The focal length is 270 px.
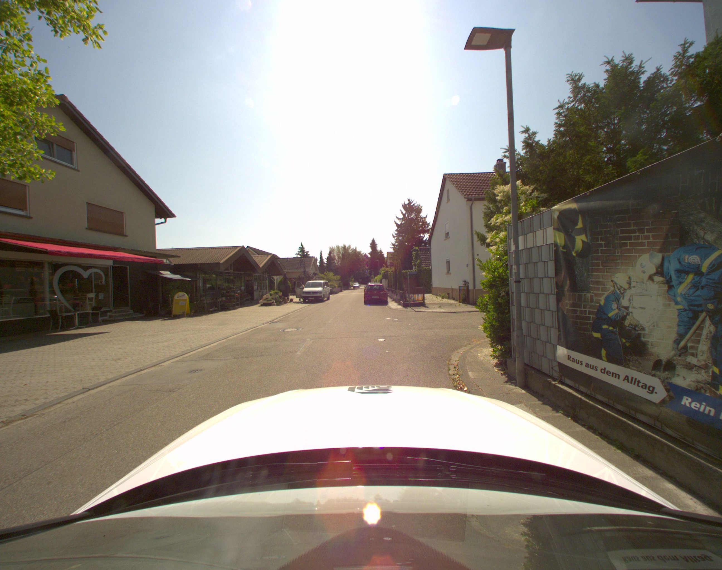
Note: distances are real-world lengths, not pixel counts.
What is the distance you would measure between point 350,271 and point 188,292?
53.1 metres

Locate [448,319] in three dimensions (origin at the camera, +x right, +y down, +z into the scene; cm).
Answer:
(334, 143, 1101)

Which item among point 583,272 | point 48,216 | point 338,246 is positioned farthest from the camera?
point 338,246

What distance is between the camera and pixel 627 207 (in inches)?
88.7

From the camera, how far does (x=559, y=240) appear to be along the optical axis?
308cm

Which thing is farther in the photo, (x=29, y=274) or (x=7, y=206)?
(x=29, y=274)

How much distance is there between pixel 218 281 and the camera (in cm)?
2057

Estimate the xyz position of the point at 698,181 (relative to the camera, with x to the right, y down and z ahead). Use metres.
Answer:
(2.19, -0.66, 1.78)

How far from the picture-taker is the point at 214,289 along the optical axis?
19781 mm

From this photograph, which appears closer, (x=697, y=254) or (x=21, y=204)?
(x=697, y=254)

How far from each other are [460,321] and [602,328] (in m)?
7.92

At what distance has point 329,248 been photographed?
7032 centimetres

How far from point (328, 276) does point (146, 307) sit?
3691cm

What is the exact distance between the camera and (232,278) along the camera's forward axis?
77.1ft

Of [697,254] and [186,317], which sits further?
[186,317]

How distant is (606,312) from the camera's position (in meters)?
2.50

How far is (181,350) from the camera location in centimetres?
712

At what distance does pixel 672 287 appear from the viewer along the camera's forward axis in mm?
1962

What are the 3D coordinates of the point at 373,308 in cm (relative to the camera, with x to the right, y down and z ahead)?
(47, 151, 1645)

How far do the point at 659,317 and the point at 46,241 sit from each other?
17.2m

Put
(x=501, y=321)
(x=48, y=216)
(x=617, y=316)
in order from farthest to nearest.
(x=48, y=216), (x=501, y=321), (x=617, y=316)

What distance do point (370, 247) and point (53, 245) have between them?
207ft

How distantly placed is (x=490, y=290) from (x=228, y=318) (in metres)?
13.5
